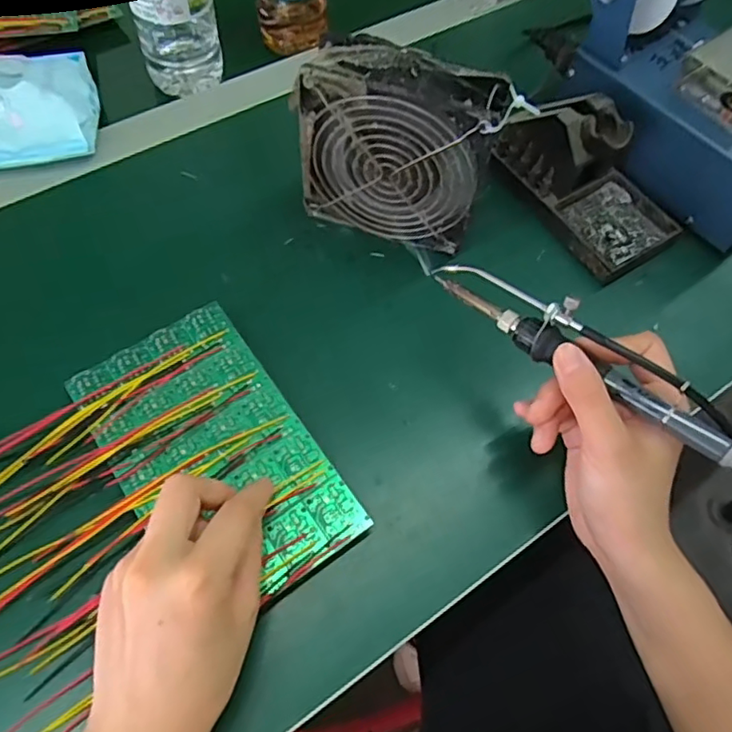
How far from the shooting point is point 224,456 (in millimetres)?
336

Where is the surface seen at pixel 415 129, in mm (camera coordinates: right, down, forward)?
(29, -139, 344)

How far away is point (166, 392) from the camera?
1.152ft

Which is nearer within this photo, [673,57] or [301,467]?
[301,467]

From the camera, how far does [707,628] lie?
30.1 cm

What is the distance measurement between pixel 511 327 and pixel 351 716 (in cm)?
65.7

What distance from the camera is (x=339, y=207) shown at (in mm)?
422

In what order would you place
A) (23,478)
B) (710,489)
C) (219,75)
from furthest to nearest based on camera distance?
1. (710,489)
2. (219,75)
3. (23,478)

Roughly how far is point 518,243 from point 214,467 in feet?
0.894

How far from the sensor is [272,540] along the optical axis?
0.315 metres

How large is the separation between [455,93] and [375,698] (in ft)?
2.441

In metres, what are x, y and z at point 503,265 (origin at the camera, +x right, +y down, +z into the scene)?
(0.101, -0.074, 0.430)

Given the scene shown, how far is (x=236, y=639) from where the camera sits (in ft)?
0.877

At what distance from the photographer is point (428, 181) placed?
373mm

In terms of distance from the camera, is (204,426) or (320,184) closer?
(204,426)

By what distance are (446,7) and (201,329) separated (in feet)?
1.427

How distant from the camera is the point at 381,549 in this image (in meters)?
0.333

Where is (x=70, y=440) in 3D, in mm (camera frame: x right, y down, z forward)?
(-171, 43, 339)

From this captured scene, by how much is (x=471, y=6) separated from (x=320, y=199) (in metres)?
0.306

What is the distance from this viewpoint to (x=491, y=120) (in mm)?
327

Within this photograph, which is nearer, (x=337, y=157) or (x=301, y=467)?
(x=301, y=467)

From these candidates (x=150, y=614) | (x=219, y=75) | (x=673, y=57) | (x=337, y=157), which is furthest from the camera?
(x=219, y=75)

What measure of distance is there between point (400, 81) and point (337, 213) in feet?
0.378
